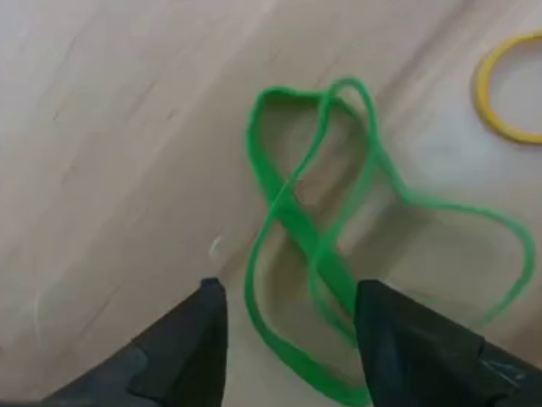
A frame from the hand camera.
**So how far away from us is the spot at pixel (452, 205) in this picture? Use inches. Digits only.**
4.4

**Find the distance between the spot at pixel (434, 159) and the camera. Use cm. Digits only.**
11.2

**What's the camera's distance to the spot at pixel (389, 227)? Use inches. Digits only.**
4.5

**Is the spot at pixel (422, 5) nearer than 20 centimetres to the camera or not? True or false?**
true

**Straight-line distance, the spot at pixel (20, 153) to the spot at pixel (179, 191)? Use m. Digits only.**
0.043

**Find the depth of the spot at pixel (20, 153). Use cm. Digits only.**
12.1

